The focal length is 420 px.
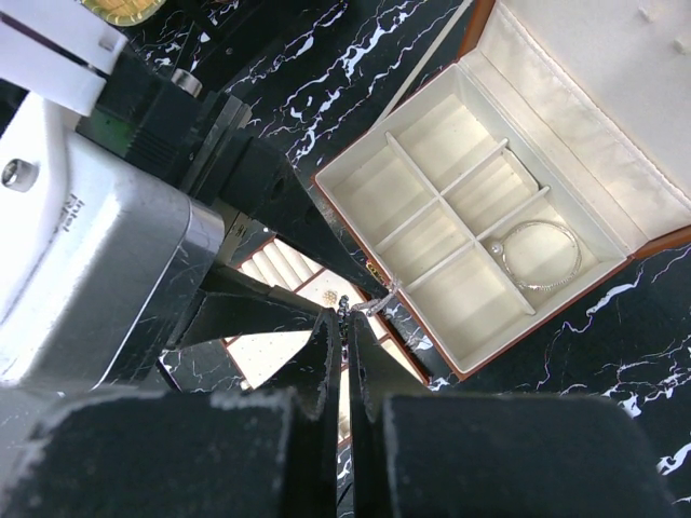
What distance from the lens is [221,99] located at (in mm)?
133

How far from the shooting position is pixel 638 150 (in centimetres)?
29.6

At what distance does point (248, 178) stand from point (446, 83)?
325mm

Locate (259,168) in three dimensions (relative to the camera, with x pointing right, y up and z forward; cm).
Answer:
(-2.8, 3.0, 13.2)

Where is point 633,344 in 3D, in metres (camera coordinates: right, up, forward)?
(0.263, -0.075, 0.388)

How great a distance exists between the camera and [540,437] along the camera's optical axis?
31 millimetres

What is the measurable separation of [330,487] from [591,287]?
0.344m

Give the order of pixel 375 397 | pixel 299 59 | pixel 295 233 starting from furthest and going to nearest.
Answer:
pixel 299 59 > pixel 295 233 > pixel 375 397

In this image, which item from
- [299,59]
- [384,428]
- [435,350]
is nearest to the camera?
[384,428]

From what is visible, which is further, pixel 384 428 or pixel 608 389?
pixel 608 389

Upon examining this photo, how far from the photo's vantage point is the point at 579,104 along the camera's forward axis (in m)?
0.314

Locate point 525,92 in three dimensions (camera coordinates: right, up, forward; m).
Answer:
(0.148, 0.144, 0.354)

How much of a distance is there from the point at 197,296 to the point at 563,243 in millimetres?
368

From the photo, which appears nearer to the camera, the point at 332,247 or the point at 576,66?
the point at 332,247

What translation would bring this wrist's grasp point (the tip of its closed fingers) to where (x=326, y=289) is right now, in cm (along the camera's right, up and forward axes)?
(-2.2, -0.7, 27.9)

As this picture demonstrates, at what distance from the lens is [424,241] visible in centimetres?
42.8

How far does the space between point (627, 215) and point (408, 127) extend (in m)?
0.216

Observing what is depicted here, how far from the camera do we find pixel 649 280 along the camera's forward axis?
388mm

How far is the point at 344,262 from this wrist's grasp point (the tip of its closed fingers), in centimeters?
4.6

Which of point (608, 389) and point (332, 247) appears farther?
point (608, 389)

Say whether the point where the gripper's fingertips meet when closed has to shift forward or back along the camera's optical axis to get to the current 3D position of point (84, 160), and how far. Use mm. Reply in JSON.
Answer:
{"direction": "back", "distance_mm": 44}

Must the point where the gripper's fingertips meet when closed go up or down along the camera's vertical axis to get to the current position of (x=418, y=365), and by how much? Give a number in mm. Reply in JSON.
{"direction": "down", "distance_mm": 83}

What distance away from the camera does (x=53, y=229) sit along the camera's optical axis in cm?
10.3

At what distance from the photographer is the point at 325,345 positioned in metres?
0.106

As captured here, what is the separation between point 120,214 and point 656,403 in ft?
1.503

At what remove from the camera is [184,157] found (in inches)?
5.14

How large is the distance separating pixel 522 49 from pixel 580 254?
0.188m
